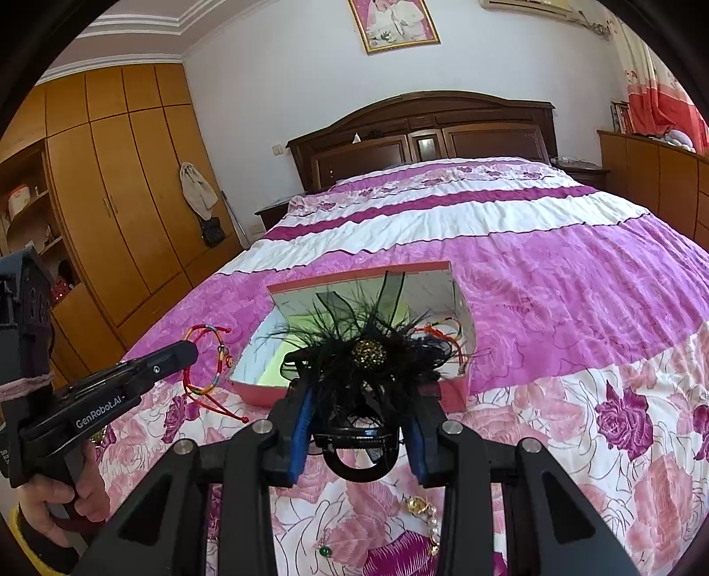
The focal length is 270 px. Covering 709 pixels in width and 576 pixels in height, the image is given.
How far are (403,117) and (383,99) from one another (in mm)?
207

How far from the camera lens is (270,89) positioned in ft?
5.182

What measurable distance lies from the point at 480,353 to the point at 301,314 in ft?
0.880

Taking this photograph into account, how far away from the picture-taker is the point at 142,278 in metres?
1.516

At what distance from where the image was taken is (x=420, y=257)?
522 millimetres

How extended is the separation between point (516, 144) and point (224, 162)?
7.905 feet

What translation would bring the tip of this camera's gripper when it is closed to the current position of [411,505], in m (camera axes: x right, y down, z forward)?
(0.043, 0.119, 0.041)

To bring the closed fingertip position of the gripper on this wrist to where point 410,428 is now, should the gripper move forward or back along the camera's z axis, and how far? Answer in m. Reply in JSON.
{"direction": "back", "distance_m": 0.050}

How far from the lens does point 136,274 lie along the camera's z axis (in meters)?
1.462

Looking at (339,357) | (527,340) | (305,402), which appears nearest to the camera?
(305,402)

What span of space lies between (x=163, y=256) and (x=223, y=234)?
0.646m

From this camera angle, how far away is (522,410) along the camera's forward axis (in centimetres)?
20.4

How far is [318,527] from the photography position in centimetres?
17.1

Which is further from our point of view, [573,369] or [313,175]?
[313,175]

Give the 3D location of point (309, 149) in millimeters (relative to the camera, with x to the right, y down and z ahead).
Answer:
(-358, -1230, 1832)

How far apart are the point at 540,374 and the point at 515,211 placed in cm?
59.1

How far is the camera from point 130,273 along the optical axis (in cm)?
140.5

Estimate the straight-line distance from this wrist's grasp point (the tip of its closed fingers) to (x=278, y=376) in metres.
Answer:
0.251

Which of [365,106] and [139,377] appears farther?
[365,106]

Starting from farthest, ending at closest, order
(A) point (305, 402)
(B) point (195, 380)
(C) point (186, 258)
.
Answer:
(C) point (186, 258) → (B) point (195, 380) → (A) point (305, 402)

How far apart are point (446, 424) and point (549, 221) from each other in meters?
0.697

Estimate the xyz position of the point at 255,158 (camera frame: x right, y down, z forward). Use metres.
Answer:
(-0.871, -1.297, 1.982)

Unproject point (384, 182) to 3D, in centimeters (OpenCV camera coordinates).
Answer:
(16.0, -70.0, 139.4)

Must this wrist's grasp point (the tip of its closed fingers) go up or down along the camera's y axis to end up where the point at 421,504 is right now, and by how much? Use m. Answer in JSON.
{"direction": "down", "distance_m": 0.118}

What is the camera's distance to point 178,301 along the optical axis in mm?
1831

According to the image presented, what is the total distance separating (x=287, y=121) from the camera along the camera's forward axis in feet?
5.716

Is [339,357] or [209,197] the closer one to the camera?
[339,357]
